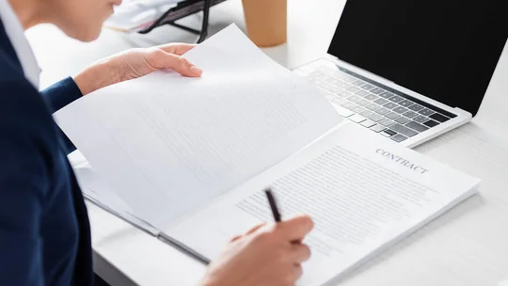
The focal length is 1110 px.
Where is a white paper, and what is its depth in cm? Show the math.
Location: (334, 202)
Endpoints: (165, 233), (475, 180)
Apparent size = √((475 - 165)² + (233 - 180)²) = 314 px
Physical size ≈ 30.1 cm
Distance from the camera = focal length × physical size / apparent size = 1110 × 30.1 / 314 = 106.4 cm
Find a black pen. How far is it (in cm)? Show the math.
Location: (273, 205)
Endpoints: (267, 188), (279, 221)
Apparent size = √((279 - 267)² + (221 - 188)²) = 35 px
Physical size ≈ 3.1 cm
Distance from the camera = focal length × physical size / apparent size = 1110 × 3.1 / 35 = 98.3 cm
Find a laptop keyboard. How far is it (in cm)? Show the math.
Location: (374, 103)
Endpoints: (299, 71), (435, 126)
Apparent size = √((435 - 299)² + (126 - 71)²) = 147 px
Physical size ≈ 16.2 cm
Distance from the camera = focal length × physical size / apparent size = 1110 × 16.2 / 147 = 122.3 cm
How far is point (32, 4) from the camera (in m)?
1.013
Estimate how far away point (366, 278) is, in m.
0.985
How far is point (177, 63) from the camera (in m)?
1.180
